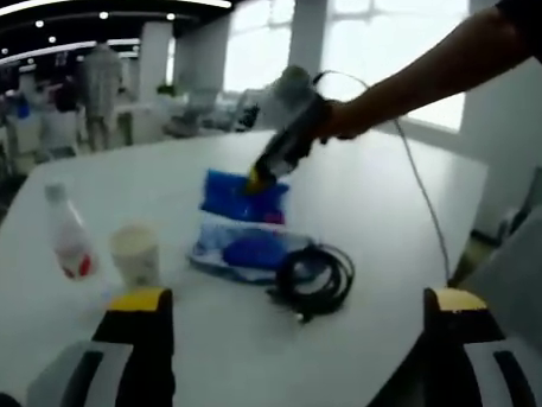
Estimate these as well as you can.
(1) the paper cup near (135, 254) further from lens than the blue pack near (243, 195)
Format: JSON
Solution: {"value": false}
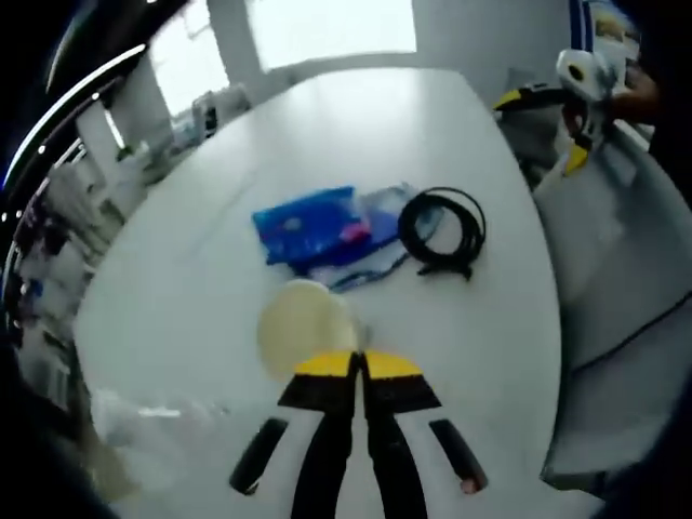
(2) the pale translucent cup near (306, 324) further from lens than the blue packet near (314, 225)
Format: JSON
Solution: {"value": false}
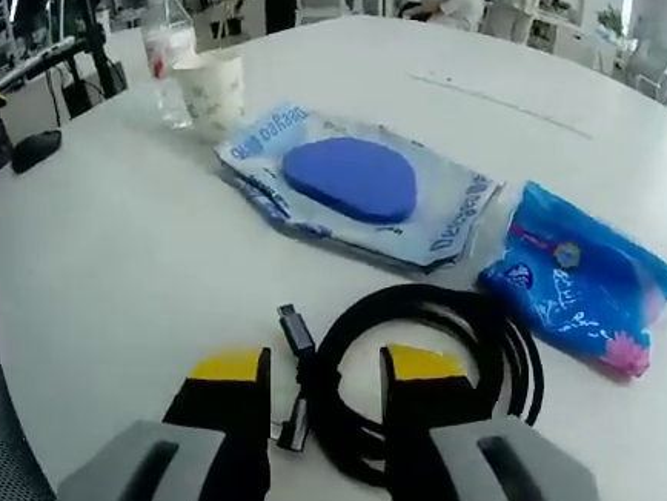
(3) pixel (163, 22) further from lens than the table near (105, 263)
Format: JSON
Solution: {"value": true}
